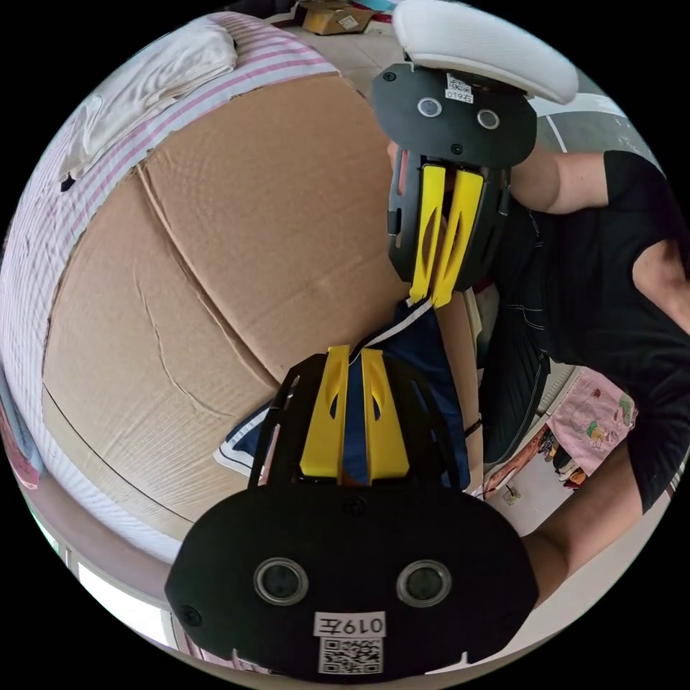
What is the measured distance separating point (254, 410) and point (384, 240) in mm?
270

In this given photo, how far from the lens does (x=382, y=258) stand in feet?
0.719

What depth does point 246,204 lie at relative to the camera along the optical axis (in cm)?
15.8

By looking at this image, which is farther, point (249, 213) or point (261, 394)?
point (261, 394)

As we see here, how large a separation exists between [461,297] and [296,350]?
0.808 feet

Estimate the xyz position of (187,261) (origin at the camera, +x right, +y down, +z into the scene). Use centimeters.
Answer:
(-17.0, -9.3, 16.1)

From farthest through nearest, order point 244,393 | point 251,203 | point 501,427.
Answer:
point 501,427 > point 244,393 > point 251,203

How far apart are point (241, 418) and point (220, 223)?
9.56 inches

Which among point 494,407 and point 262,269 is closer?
point 262,269

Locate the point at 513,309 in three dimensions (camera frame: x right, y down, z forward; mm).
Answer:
(497, -123, 480)

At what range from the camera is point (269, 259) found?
187 mm

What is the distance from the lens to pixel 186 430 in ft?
0.767

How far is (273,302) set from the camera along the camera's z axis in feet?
0.675

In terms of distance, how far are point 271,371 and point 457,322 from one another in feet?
0.915

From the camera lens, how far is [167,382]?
202 mm

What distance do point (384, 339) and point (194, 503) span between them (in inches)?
21.57

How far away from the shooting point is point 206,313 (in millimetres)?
188

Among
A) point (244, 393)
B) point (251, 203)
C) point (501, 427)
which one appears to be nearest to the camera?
point (251, 203)

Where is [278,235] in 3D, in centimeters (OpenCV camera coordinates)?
(-7.1, -11.8, 18.1)

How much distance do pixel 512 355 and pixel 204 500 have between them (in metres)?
0.907

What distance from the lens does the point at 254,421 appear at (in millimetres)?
249

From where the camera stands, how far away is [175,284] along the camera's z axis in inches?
6.51

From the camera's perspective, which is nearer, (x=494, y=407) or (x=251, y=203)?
(x=251, y=203)
